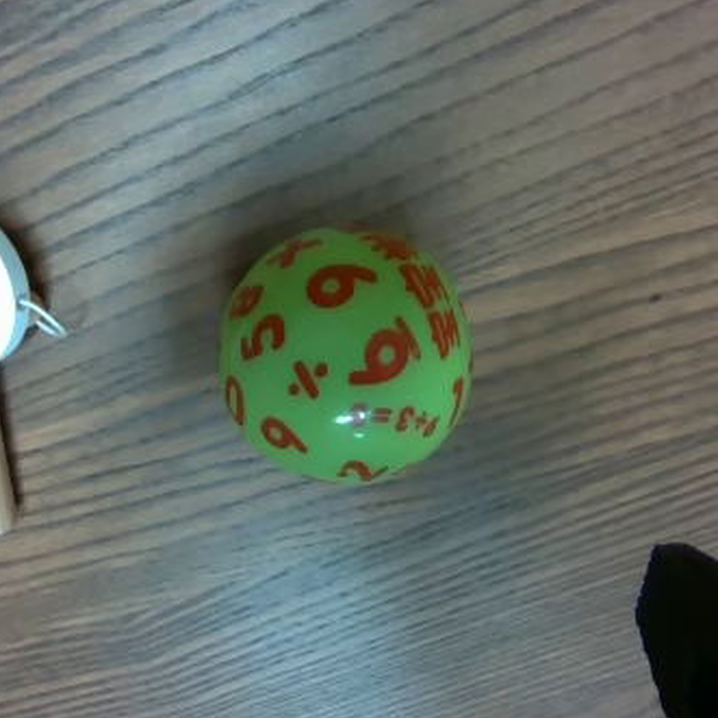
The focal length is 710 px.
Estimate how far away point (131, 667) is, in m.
0.245
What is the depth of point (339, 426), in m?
0.153
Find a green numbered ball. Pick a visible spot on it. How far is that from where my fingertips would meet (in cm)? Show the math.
Where the fingertips would meet: pixel (293, 585), depth ≈ 9.5 cm
Green numbered ball: pixel (348, 330), depth ≈ 15.3 cm
Ahead = object depth − fingertip depth = 15.3 − 9.5 = 5.8 cm
Right of the fingertips ≈ 1.2 cm
Down from the fingertips ≈ -3.4 cm
Total distance = √(ahead² + right² + down²) = √(5.8² + 1.2² + (-3.4)²) = 6.8 cm
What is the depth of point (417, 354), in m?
0.154
